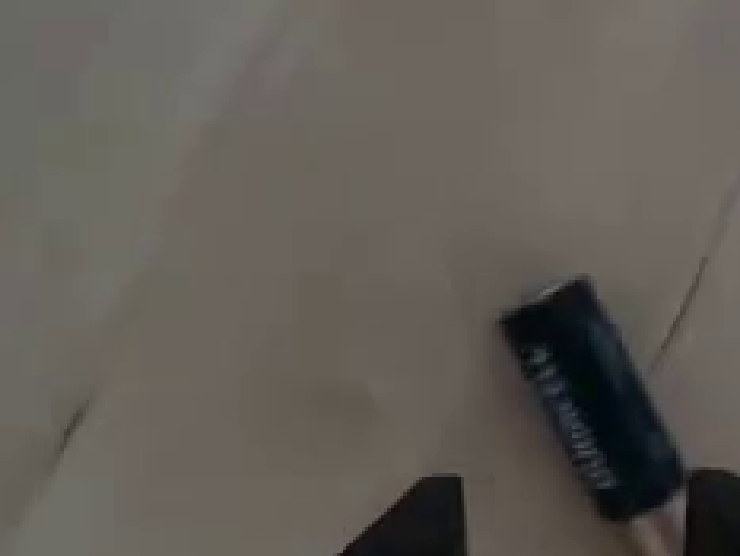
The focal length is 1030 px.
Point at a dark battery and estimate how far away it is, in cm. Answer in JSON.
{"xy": [560, 335], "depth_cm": 14.5}
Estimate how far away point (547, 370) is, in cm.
14.6
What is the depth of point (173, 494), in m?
0.149
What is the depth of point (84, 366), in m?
0.148
